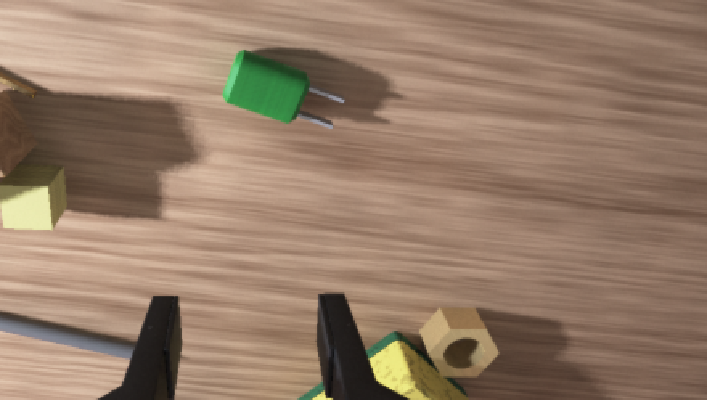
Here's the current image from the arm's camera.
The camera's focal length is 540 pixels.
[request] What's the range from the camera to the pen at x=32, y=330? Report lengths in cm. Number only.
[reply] 26.9
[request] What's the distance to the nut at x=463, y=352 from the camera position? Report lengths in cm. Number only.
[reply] 32.1
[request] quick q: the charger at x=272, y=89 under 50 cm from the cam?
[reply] Yes.
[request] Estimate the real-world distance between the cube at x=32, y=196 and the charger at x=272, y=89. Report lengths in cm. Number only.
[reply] 11.6
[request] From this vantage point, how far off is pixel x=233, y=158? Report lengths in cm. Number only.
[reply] 25.0
